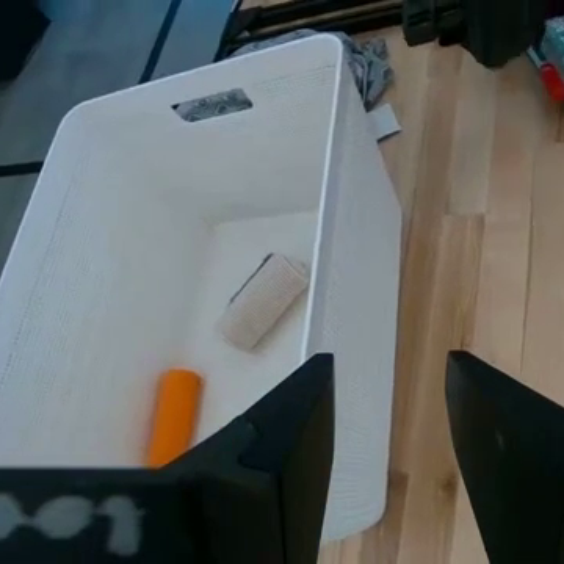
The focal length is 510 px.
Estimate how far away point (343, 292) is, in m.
0.349
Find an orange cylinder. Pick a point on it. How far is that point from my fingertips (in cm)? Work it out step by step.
Where the fingertips would meet: pixel (395, 375), depth ≈ 11.0 cm
Orange cylinder: pixel (179, 390), depth ≈ 54.4 cm
Ahead = object depth − fingertip depth = 54.4 − 11.0 = 43.4 cm
Right of the fingertips ≈ -19.1 cm
Down from the fingertips ≈ 9.3 cm
Straight-line distance = √(ahead² + right² + down²) = √(43.4² + (-19.1)² + 9.3²) = 48.3 cm
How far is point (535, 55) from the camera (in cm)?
53.3
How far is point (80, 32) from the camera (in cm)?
291.7
